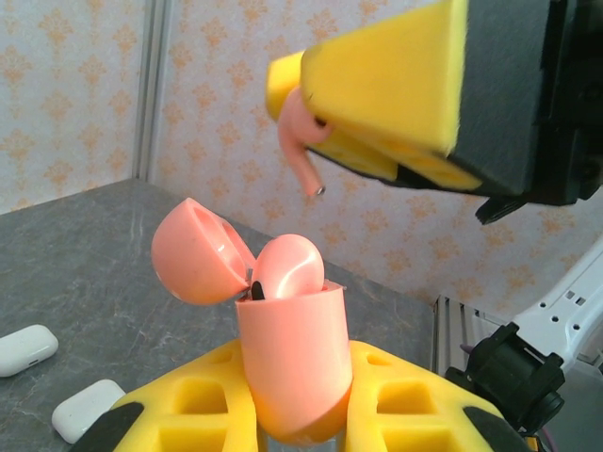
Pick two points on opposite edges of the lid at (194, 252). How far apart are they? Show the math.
Physical size ≈ 2.0 cm
Endpoints: (163, 221), (236, 294)
Apparent size = √((236 - 163)² + (294 - 221)²) = 103 px
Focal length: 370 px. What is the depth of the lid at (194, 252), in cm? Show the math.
Depth = focal length · physical size / apparent size = 370 · 2.0 / 103 = 7.2 cm
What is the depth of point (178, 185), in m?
0.879
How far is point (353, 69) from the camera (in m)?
0.087
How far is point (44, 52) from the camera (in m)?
0.589
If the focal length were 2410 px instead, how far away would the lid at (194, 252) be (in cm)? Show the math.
Depth = focal length · physical size / apparent size = 2410 · 2.0 / 103 = 46.8 cm
